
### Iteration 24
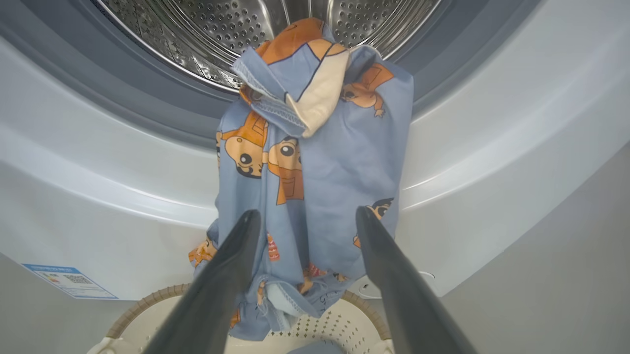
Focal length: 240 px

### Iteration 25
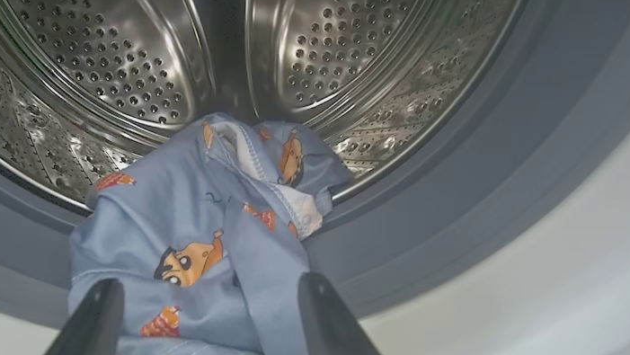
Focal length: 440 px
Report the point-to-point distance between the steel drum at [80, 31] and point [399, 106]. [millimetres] About 359 mm
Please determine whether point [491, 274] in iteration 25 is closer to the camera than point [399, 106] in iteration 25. Yes
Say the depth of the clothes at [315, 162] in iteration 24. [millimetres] About 174 mm
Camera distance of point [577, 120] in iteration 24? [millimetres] About 165 mm
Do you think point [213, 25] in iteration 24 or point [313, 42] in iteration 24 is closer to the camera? Point [313, 42] in iteration 24
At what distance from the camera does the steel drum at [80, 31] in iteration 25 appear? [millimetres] About 457 mm
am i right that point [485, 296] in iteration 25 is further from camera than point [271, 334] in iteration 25 Yes
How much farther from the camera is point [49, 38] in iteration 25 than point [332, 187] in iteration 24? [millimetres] 276 mm
